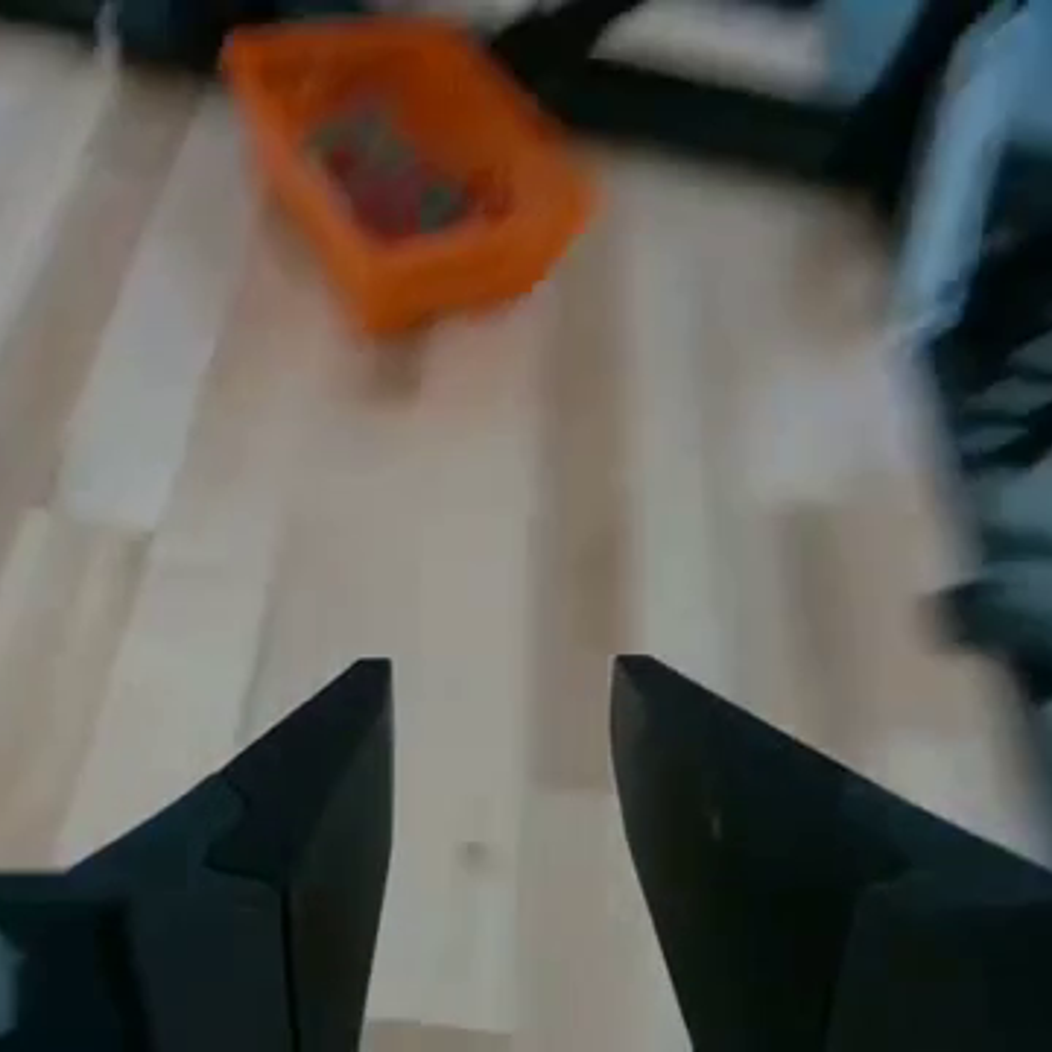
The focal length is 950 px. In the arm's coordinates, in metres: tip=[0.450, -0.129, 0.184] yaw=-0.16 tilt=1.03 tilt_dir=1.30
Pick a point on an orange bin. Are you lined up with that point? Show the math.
Orange bin: pixel (407, 162)
Spot straight below the gripper: (342, 1032)
Offset right in the image ≈ 0.004 m
Offset up in the image ≈ 0.351 m
Image right, in the arm's axes = (cos(yaw), sin(yaw)) = (cos(-0.16), sin(-0.16)) = (0.987, -0.159)
Image up, in the arm's axes = (-sin(yaw), cos(yaw)) = (0.159, 0.987)
Move = offset right × image right + offset up × image up = 0.004 × (0.987, -0.159) + 0.351 × (0.159, 0.987) = (0.060, 0.346) m
New position = tip + move = (0.450, -0.129) + (0.060, 0.346) = (0.510, 0.217) m
Distance to move = √(0.060² + 0.346²) = 0.351 m
Lined up (within 0.02 m)? 0.351 ≥ 0.02, so no
